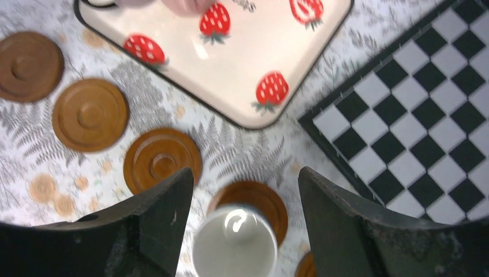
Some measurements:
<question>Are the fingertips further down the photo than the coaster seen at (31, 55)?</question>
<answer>yes</answer>
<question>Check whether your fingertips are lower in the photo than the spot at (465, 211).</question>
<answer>no</answer>
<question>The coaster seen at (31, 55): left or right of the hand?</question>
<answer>left</answer>
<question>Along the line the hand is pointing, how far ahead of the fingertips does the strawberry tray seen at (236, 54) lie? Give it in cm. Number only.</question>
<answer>24.8</answer>
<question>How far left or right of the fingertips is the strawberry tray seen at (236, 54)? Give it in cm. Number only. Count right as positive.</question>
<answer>-1.4</answer>
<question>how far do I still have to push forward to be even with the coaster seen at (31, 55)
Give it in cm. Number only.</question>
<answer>25.2</answer>
